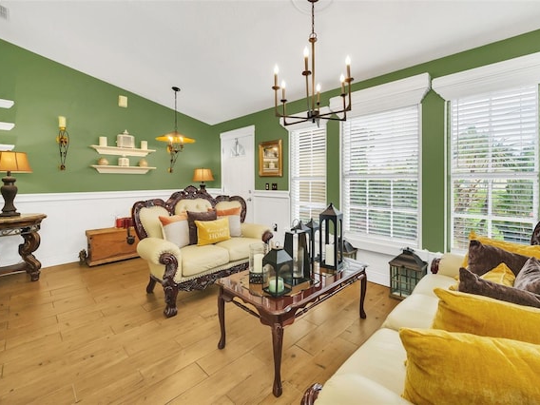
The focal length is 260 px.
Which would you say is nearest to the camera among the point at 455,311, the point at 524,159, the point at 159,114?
the point at 455,311

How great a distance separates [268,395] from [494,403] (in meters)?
1.32

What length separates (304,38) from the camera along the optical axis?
267 centimetres

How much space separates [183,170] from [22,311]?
137 inches

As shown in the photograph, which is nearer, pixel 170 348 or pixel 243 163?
pixel 170 348

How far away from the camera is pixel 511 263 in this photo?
1.56 meters

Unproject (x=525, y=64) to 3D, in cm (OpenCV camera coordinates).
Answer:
(221, -120, 222)

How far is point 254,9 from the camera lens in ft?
7.94

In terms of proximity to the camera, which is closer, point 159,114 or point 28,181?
point 28,181

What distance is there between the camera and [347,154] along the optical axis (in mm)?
3538

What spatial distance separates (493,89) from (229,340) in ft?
10.7

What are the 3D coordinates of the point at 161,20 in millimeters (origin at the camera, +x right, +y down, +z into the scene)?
(-1151, -1932, 2819)

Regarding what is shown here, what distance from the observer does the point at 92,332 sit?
2315 mm

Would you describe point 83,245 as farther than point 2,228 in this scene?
Yes

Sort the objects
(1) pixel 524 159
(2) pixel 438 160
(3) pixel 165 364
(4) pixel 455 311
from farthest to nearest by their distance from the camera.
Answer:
1. (2) pixel 438 160
2. (1) pixel 524 159
3. (3) pixel 165 364
4. (4) pixel 455 311

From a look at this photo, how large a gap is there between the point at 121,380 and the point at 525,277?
95.2 inches

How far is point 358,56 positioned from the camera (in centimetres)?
285

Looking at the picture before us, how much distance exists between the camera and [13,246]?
3.86 metres

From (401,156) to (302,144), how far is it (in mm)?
1531

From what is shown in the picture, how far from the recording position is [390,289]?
9.39 feet

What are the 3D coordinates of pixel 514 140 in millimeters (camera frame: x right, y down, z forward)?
(2234, -568, 2336)

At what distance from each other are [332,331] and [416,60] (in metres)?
2.92

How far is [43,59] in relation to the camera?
3.98 metres
